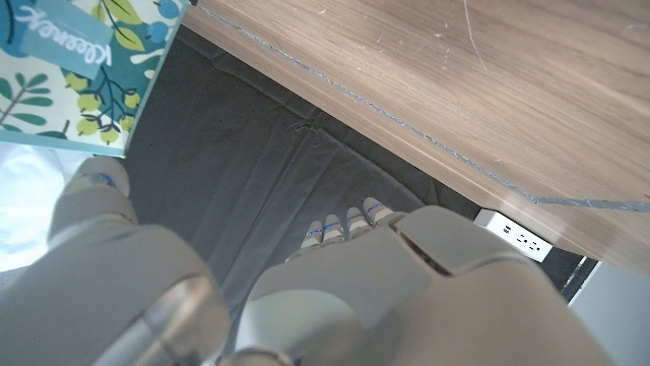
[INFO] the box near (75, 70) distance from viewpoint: 137 millimetres
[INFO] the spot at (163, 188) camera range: 798 millimetres
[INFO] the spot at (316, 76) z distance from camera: 442 millimetres
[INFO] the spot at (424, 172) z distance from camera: 634 millimetres
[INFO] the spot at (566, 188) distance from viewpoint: 269 millimetres
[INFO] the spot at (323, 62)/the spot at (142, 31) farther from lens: the spot at (323, 62)
